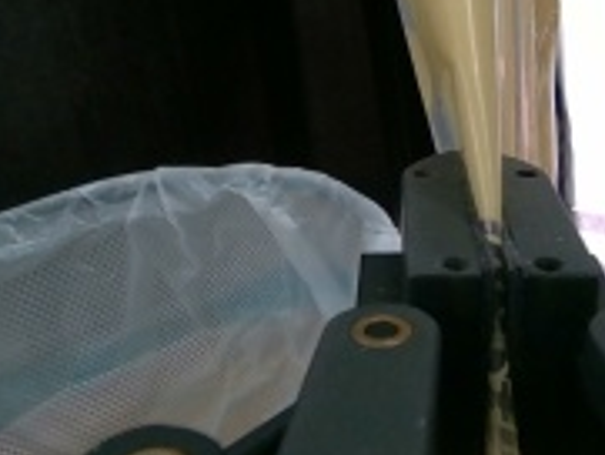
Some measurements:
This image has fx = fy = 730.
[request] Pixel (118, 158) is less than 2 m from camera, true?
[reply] yes
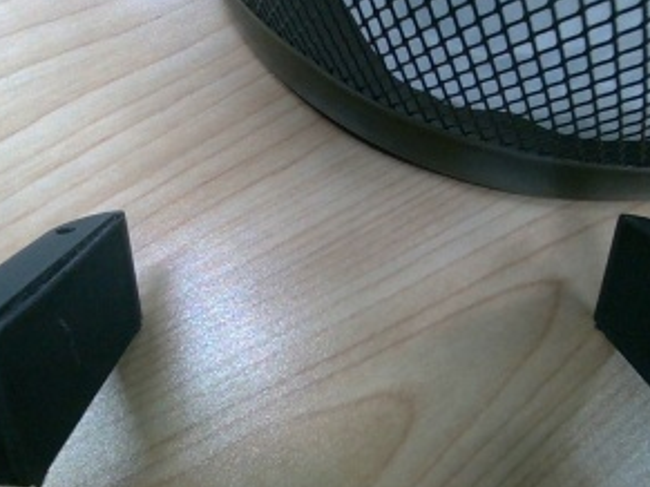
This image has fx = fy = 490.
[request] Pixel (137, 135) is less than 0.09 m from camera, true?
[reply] no
